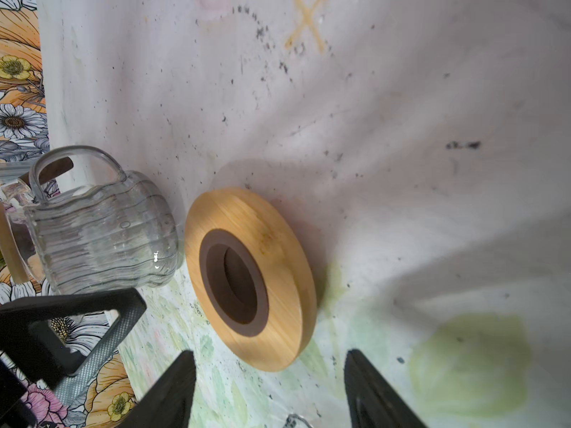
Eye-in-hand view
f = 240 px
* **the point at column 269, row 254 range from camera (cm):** 10.6
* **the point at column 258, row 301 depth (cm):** 11.9
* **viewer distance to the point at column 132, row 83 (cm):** 21.8
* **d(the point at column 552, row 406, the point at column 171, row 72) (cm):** 24.5
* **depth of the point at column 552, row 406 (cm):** 7.8
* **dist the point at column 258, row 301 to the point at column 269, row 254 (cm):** 2.8
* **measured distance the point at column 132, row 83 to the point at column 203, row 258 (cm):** 18.0
